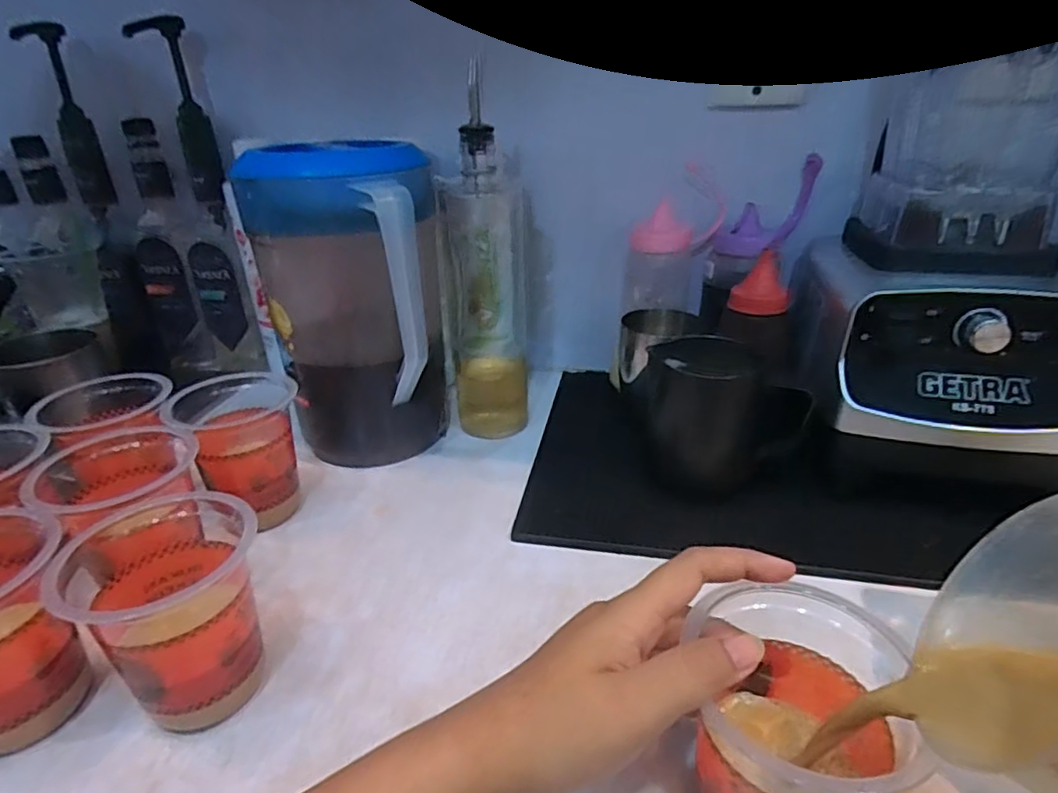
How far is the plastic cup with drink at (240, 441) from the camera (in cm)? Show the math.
Edges: (259, 372), (259, 530)
True size ≈ 12.2 cm
Apparent size = 530 - 372 = 158 px
Focal length ≈ 590 px
Distance from the camera = focal length · true size / apparent size = 590 · 12.2 / 158 = 45.6 cm
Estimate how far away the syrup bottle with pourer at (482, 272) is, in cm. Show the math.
Edges: (472, 56), (494, 439)
True size ≈ 35.4 cm
Apparent size = √((494 - 472)² + (439 - 56)²) = 384 px
Distance from the camera = focal length · true size / apparent size = 590 · 35.4 / 384 = 54.4 cm
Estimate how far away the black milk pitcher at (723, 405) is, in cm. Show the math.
Edges: (642, 412), (810, 412)
True size ≈ 13.9 cm
Apparent size = 810 - 642 = 168 px
Distance from the camera = focal length · true size / apparent size = 590 · 13.9 / 168 = 48.8 cm
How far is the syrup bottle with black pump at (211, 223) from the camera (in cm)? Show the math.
Edges: (169, 13), (227, 371)
True size ≈ 39.6 cm
Apparent size = √((227 - 169)² + (371 - 13)²) = 363 px
Distance from the camera = focal length · true size / apparent size = 590 · 39.6 / 363 = 64.4 cm
